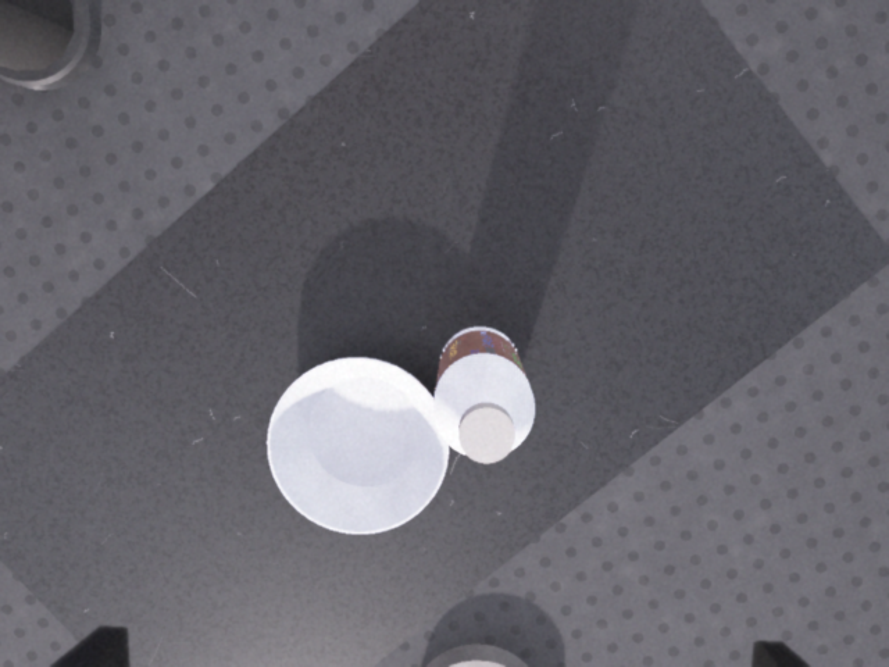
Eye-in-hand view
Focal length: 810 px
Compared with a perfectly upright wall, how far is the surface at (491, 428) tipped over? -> Around 90 degrees.
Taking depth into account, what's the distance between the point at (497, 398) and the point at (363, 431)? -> Around 8 inches.
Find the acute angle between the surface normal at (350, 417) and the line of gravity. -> Around 0 degrees.
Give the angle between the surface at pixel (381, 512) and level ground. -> Around 63 degrees.
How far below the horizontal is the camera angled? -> Around 81 degrees.
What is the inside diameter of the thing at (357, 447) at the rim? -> Around 5 inches.
